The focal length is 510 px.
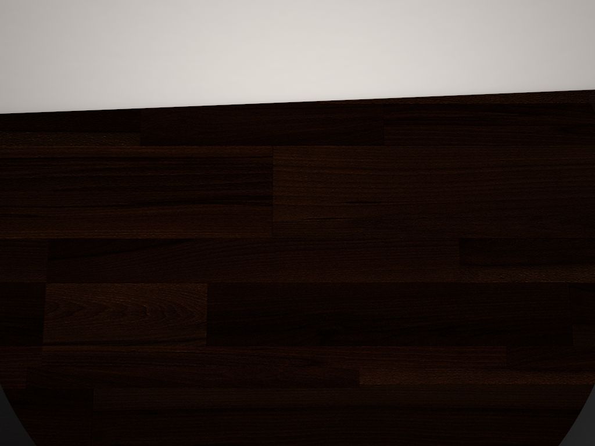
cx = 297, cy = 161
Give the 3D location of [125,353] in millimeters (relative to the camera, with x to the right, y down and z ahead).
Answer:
(-154, 173, 460)

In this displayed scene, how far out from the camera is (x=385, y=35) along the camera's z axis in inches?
9.8

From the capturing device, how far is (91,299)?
465mm

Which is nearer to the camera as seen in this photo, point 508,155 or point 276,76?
point 276,76

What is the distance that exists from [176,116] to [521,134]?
1.07 feet

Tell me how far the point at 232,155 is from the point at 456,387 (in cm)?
29

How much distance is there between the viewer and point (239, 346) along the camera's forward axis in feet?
1.51

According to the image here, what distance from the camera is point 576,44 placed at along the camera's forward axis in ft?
0.90

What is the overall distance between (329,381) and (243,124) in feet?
0.81

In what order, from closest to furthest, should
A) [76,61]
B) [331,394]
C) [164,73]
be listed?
1. [76,61]
2. [164,73]
3. [331,394]

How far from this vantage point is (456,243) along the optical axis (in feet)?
1.55

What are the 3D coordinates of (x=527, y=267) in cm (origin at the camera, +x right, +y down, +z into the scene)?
(21, 10, 47)

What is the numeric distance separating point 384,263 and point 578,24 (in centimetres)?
28

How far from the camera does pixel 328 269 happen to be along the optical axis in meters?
0.47

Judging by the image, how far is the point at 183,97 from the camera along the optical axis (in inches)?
13.8

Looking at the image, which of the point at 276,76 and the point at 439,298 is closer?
the point at 276,76

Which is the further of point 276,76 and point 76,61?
point 276,76

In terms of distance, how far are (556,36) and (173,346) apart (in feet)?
1.28

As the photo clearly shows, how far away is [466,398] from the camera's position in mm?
455

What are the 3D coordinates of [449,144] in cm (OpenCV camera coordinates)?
(14, -2, 48)

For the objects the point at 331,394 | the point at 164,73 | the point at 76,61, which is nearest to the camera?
the point at 76,61

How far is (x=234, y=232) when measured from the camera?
18.6 inches

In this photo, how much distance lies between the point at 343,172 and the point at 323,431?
0.23m
